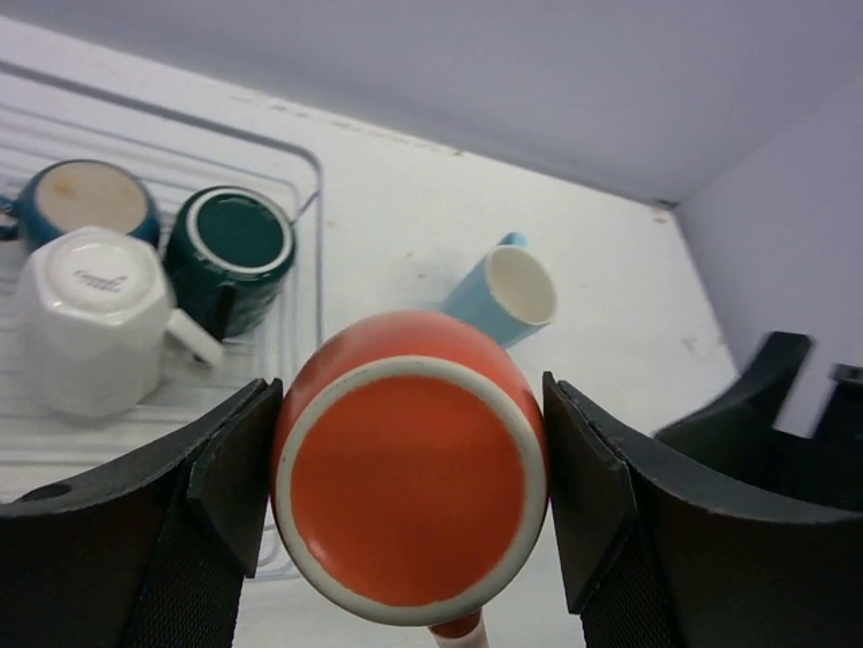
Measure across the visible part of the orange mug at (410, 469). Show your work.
Physical size: about 6.3 cm
Opposite edges: (359, 614), (462, 324)
Size in the image = sqrt((462 - 359)^2 + (614 - 324)^2) = 308 px
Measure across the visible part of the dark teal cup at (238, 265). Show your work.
Physical size: about 7.7 cm
Opposite edges: (170, 237), (282, 283)
Size in the image = sqrt((282 - 170)^2 + (283 - 237)^2) = 121 px
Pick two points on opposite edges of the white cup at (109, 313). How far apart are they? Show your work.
Physical size: about 8.9 cm
Opposite edges: (24, 357), (169, 284)
Size in the image = sqrt((169 - 24)^2 + (357 - 284)^2) = 162 px
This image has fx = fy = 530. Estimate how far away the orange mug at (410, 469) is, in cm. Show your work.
Depth = focal length * physical size / size in the image = 530 * 6.3 / 308 = 10.8 cm
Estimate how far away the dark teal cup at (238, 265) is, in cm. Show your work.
Depth = focal length * physical size / size in the image = 530 * 7.7 / 121 = 33.7 cm
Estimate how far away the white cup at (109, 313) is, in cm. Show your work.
Depth = focal length * physical size / size in the image = 530 * 8.9 / 162 = 29.1 cm
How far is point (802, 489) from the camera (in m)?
0.243
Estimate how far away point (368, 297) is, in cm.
51.7
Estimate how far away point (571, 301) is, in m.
0.668
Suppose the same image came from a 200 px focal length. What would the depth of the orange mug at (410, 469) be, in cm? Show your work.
Depth = focal length * physical size / size in the image = 200 * 6.3 / 308 = 4.1 cm
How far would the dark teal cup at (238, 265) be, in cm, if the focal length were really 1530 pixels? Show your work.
Depth = focal length * physical size / size in the image = 1530 * 7.7 / 121 = 97.4 cm
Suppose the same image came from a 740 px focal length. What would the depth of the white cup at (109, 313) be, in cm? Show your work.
Depth = focal length * physical size / size in the image = 740 * 8.9 / 162 = 40.7 cm
